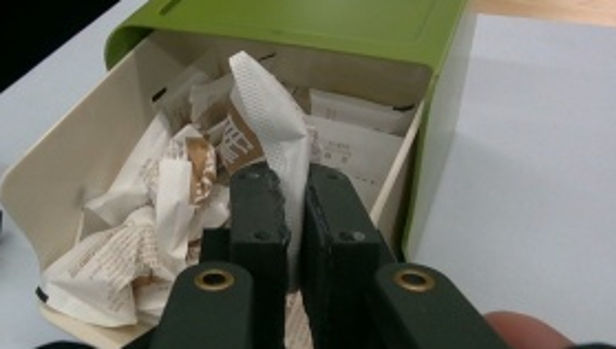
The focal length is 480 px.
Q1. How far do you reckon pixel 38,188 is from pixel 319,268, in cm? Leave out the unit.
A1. 15.1

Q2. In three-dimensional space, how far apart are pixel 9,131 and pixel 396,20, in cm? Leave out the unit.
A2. 33.2

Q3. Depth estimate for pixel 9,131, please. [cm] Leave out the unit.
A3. 36.9

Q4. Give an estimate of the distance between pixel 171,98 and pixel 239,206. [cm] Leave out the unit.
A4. 16.0

